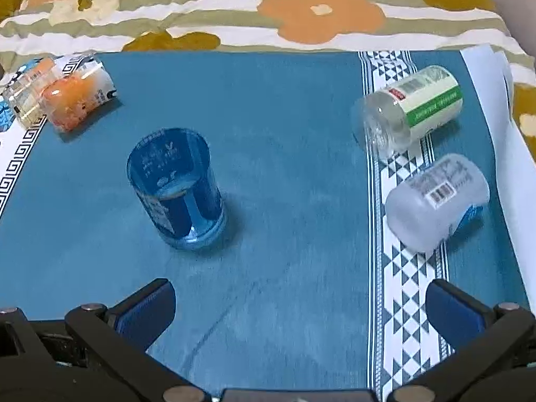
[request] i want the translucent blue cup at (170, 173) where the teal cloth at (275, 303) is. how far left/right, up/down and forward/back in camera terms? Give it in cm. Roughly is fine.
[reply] 9 cm to the right / 11 cm down / 2 cm back
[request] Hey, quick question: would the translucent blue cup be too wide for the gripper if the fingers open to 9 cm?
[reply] No
